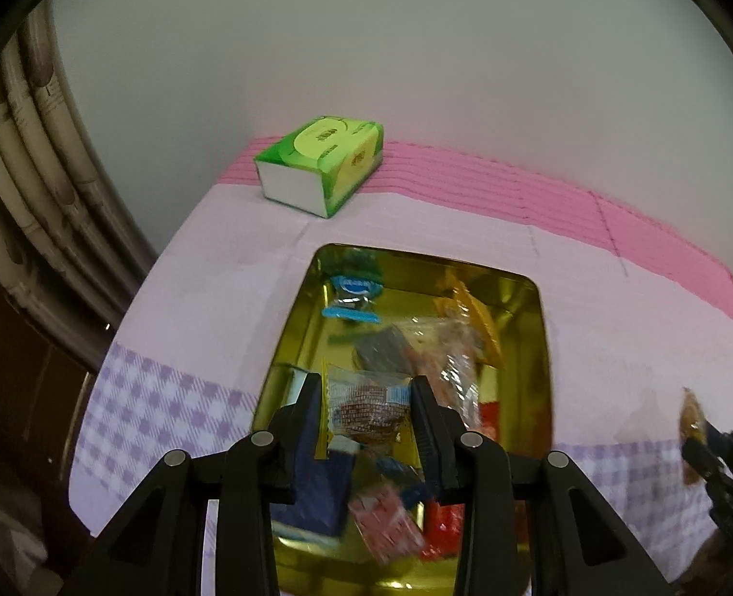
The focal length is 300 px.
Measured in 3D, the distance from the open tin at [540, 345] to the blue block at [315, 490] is 182 mm.
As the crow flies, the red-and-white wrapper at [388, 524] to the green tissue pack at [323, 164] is 300 mm.
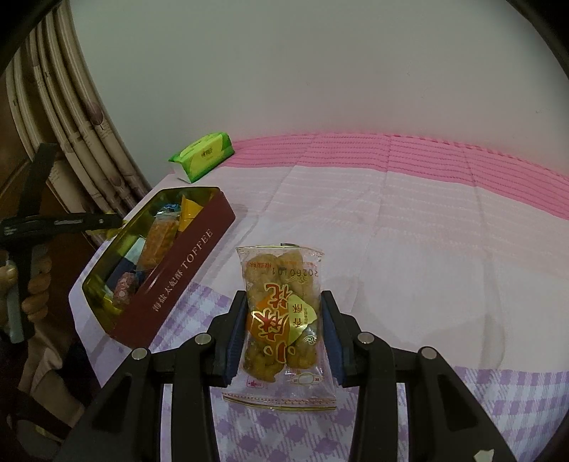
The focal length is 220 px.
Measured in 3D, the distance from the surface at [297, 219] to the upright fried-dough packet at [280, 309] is 178 mm.
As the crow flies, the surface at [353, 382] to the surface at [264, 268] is 83 mm.
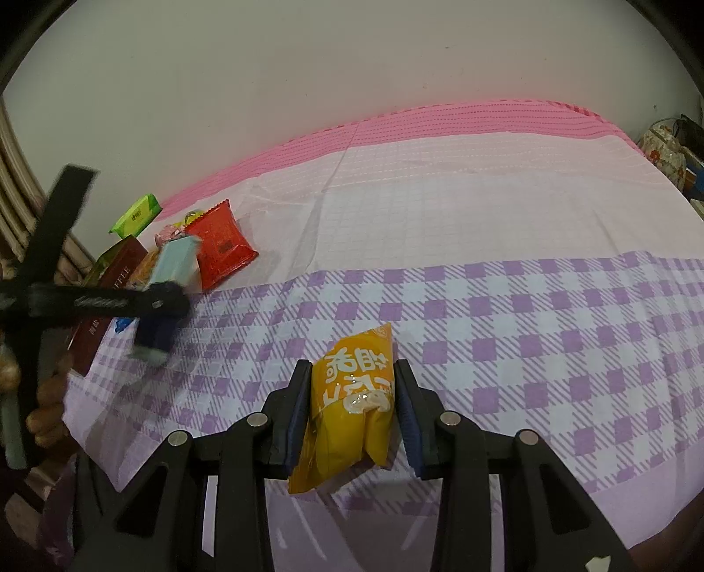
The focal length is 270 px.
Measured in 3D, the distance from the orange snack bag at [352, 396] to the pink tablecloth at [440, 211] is 162 mm.
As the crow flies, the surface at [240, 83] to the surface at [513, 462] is 614 mm.
